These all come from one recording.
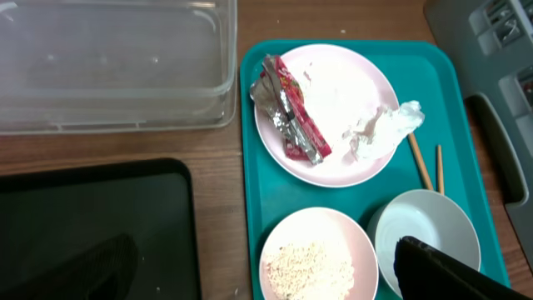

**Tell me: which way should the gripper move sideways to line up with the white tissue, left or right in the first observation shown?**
right

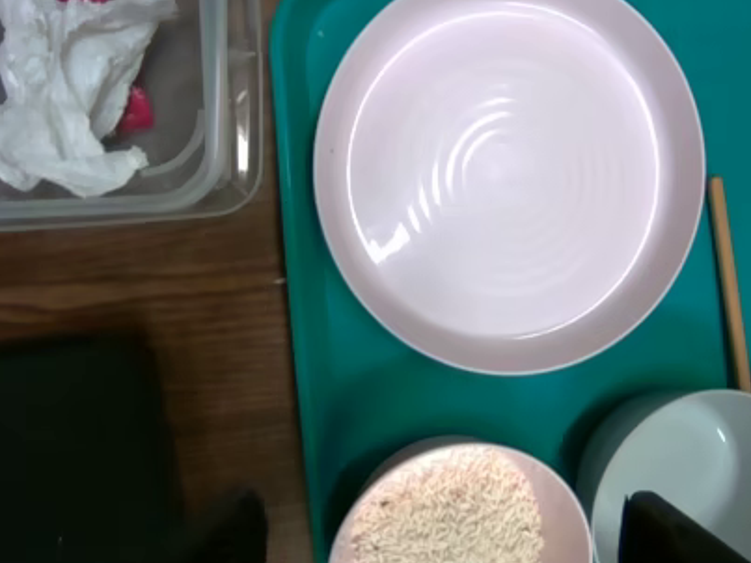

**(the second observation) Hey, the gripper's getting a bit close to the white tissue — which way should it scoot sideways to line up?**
left

